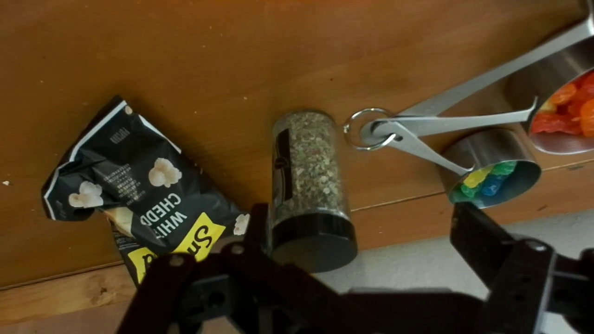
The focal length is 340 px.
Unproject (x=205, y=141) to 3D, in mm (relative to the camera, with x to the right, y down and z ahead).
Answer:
(-63, -19, 228)

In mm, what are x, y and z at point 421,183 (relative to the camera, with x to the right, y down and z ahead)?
(99, 11, 277)

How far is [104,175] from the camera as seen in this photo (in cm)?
21.8

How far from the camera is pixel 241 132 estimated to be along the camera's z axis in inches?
8.76

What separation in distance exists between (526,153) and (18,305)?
1.664ft

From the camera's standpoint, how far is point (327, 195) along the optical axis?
0.178 meters

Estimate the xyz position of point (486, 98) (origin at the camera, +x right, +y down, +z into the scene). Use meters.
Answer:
(0.114, -0.044, 0.208)

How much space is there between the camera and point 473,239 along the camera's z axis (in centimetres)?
14.1

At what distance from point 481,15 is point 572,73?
5.5cm

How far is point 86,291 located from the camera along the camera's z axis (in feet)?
1.184

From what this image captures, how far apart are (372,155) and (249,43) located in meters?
0.121

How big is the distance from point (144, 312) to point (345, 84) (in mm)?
154

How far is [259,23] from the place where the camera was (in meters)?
0.165

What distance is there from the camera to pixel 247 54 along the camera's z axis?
0.178 metres

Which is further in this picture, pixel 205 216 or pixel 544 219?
pixel 544 219

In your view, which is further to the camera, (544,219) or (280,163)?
(544,219)

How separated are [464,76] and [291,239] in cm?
13.5

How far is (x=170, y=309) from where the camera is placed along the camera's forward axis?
0.284 ft

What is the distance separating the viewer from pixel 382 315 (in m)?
0.082

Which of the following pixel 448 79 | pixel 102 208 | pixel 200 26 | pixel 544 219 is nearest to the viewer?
pixel 200 26

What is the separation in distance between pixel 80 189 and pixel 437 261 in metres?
0.331

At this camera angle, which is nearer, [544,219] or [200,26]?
[200,26]

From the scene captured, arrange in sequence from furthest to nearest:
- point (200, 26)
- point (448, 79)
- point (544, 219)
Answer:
point (544, 219) → point (448, 79) → point (200, 26)
